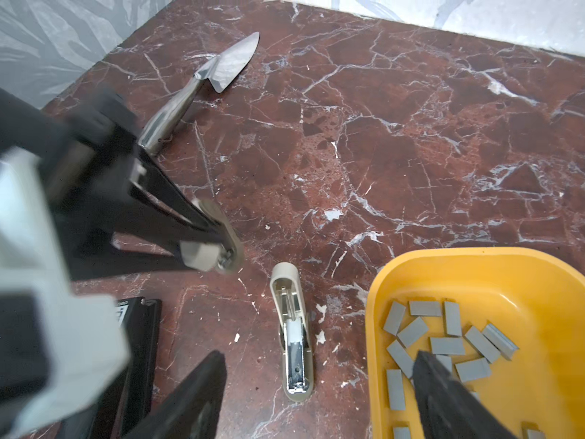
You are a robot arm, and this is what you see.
Given that the yellow tray at pixel [468, 254] won't move, must the grey metal trowel at pixel [218, 72] go left or right to reach it?
Right.
What depth direction, closer to the camera or farther from it, takes the grey metal trowel at pixel [218, 72] to the yellow tray at pixel [468, 254]?
Closer.
Relative to where the yellow tray at pixel [468, 254] is in the frame, is the grey metal trowel at pixel [218, 72] up or down?
Up.
